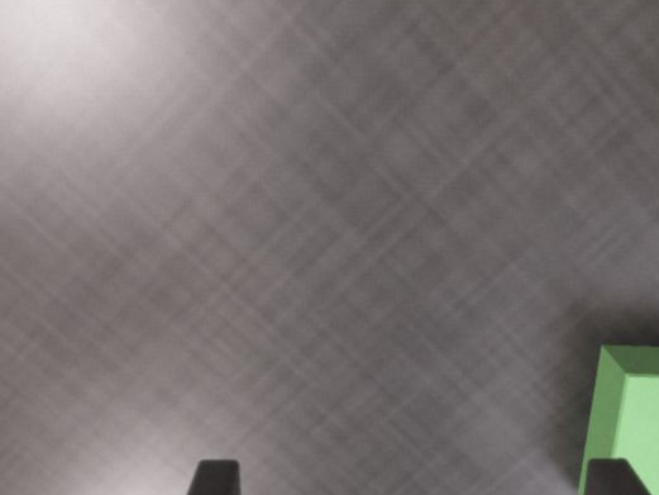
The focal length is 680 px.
Relative to the camera, the point at (147, 128) sits at a depth of twenty centimetres.
From the viewpoint of this photo, the point at (119, 333) is twenty-two centimetres away.
The camera sees the point at (391, 299) at a depth of twenty-one centimetres.
From where the picture was taken, the point at (12, 360) is about twenty-two centimetres away.
